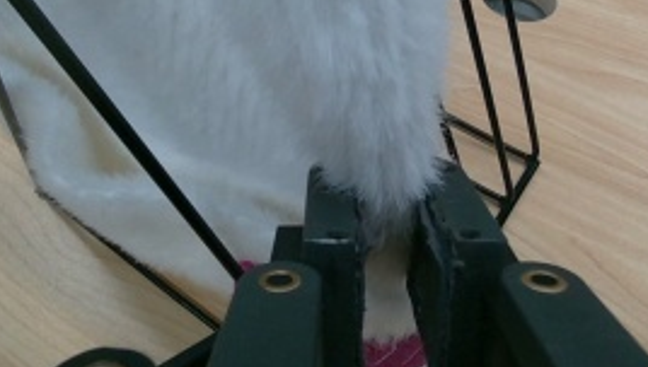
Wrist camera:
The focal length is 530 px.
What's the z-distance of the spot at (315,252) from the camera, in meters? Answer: 0.077m
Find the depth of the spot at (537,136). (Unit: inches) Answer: 10.9in
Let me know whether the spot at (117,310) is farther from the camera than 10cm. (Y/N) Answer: Y
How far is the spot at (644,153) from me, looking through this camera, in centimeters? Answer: 27.1cm
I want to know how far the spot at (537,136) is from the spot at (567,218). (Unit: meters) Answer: 0.050m
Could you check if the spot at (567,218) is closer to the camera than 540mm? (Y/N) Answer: Y
